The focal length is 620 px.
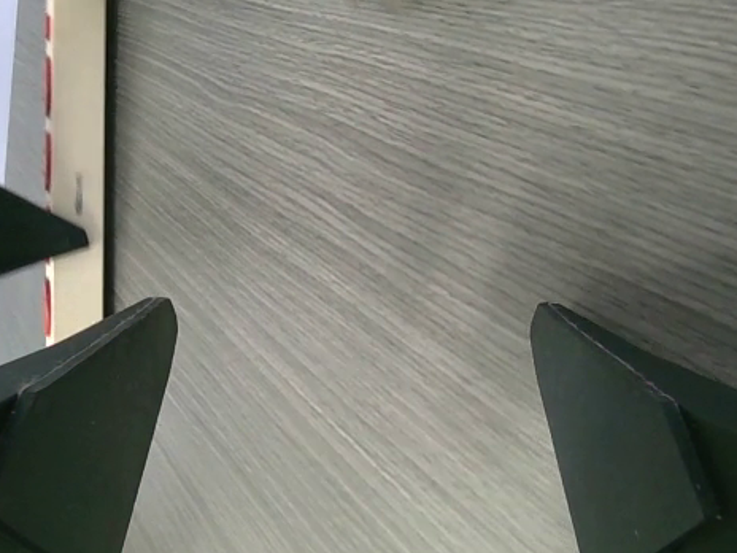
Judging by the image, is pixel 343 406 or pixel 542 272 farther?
pixel 343 406

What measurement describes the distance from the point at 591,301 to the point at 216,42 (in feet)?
0.68

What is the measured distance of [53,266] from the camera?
1.172ft

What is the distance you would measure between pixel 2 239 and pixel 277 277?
17.8 cm

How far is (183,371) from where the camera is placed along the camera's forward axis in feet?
1.03

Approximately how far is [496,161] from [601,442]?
8.2 cm

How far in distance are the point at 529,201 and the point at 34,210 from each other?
0.937ft

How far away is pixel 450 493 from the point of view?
0.19 meters

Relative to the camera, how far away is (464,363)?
179 millimetres

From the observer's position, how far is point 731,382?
0.418 feet

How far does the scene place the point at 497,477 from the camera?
0.566 feet

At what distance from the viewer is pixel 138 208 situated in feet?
1.14

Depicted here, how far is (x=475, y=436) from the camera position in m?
0.18

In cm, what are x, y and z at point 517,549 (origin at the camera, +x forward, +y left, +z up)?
(16.9, -3.9, -7.2)

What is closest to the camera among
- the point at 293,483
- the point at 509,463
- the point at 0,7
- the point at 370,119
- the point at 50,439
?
the point at 50,439

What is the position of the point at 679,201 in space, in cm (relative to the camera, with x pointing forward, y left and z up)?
(13.2, -6.6, 1.6)

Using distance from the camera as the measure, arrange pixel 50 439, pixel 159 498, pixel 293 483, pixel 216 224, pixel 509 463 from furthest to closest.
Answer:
pixel 159 498
pixel 216 224
pixel 293 483
pixel 509 463
pixel 50 439

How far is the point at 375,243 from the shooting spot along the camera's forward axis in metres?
0.20

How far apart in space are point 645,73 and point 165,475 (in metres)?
0.30

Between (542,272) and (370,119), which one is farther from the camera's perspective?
(370,119)

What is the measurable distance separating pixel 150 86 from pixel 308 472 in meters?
0.22

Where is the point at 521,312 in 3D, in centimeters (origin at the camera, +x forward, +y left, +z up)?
(16.3, -4.0, -0.9)
